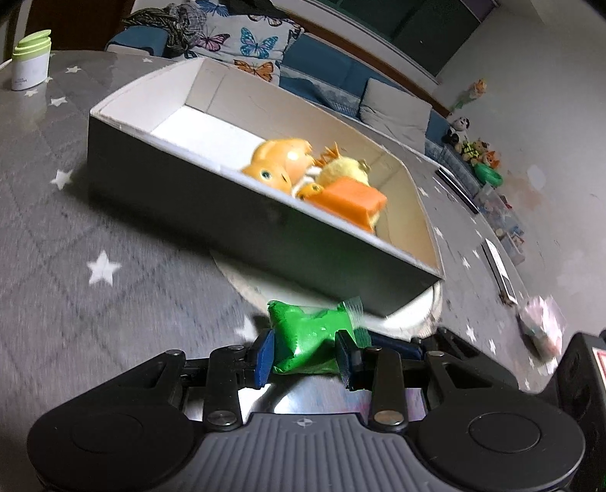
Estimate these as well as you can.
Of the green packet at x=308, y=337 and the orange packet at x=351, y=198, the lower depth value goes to the green packet.
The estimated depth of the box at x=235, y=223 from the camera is 18 cm.
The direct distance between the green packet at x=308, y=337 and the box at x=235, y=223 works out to 8 cm.
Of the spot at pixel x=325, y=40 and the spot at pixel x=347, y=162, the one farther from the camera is the spot at pixel x=325, y=40.
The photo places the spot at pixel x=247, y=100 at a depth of 29 cm.
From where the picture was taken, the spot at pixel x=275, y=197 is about 16 cm away.
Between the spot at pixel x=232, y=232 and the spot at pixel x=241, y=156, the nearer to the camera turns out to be the spot at pixel x=232, y=232.
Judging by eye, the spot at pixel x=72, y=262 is 14 cm from the camera.
